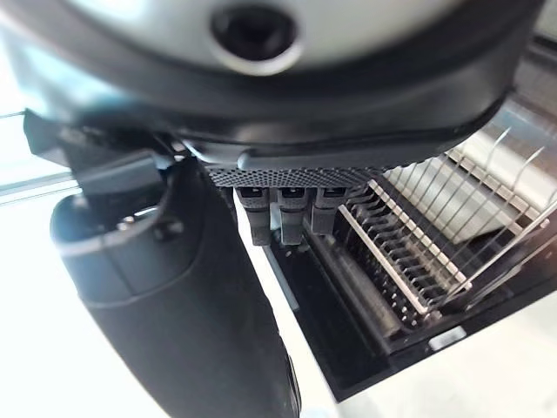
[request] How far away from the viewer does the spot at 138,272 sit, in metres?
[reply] Somewhere near 0.045 metres.
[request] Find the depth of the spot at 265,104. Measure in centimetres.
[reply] It's 4.6 centimetres away.
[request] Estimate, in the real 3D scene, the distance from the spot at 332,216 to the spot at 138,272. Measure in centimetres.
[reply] approx 13.1 centimetres
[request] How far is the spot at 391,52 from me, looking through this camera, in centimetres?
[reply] Roughly 4.1 centimetres from the viewpoint.
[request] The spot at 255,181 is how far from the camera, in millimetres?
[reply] It's about 95 millimetres away.
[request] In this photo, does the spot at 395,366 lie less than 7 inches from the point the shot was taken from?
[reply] No
